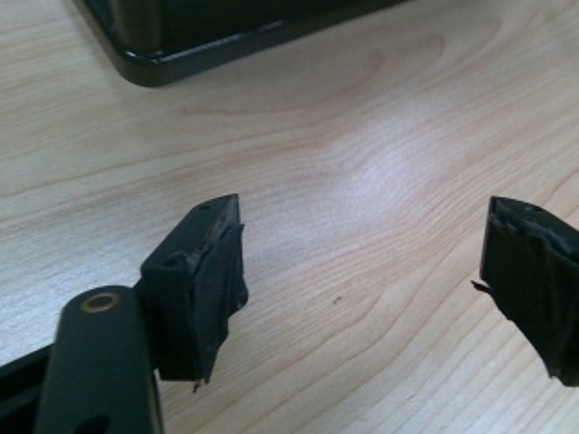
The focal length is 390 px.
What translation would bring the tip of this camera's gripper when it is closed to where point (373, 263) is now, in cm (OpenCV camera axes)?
(1.2, 1.6, 3.7)

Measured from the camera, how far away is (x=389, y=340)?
13.9 cm

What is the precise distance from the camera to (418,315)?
0.474ft

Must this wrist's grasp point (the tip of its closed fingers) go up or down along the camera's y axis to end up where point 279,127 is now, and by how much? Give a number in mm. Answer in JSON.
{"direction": "up", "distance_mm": 38}

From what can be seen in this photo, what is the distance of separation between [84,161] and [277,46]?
0.301 ft

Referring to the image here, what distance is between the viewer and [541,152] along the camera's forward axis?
7.43 inches

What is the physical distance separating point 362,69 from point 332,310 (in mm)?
111

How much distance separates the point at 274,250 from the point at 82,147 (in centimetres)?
7.3

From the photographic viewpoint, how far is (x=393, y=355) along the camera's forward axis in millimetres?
138

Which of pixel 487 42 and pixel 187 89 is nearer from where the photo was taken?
pixel 187 89

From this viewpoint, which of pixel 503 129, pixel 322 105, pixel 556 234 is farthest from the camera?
pixel 503 129

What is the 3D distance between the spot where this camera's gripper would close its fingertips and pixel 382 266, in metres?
0.045

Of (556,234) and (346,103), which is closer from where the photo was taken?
(556,234)

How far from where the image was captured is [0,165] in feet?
0.429

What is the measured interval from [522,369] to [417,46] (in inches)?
6.15

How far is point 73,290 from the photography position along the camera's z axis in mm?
123

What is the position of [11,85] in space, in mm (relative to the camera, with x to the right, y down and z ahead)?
(-93, -44, 140)

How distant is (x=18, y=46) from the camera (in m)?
0.146

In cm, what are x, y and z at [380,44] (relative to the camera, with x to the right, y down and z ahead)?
(4.5, -8.4, 18.7)

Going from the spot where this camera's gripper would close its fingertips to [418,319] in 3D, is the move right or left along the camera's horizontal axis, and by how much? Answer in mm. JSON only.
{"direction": "right", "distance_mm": 29}

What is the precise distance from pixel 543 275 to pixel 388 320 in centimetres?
7.5

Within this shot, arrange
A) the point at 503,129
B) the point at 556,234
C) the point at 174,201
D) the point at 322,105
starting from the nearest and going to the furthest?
the point at 556,234, the point at 174,201, the point at 322,105, the point at 503,129

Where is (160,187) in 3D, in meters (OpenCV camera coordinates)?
(-0.044, -0.010, 0.140)

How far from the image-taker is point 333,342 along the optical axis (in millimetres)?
134

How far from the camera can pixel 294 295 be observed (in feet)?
0.450

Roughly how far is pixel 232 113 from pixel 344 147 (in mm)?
47

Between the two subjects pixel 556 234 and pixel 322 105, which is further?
pixel 322 105
